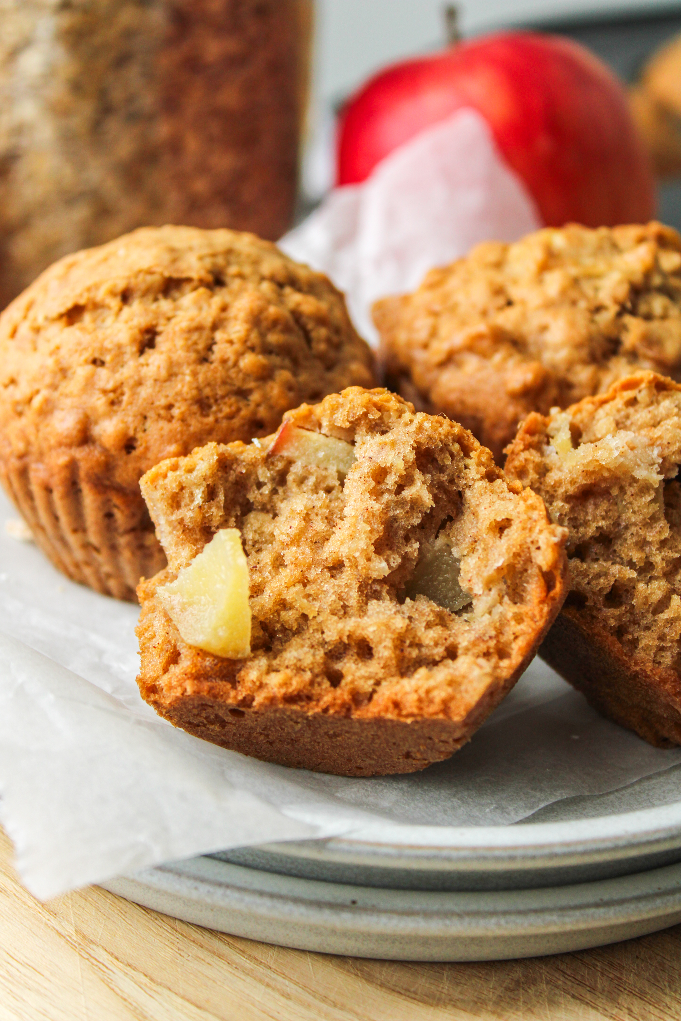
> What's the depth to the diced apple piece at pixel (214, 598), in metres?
~0.216m
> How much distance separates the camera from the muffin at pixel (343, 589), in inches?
~8.7in
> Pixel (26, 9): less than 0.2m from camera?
no
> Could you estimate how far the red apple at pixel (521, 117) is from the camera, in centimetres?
~38.0cm
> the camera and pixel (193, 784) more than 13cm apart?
yes
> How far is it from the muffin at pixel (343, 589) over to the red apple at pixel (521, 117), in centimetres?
~20.0cm
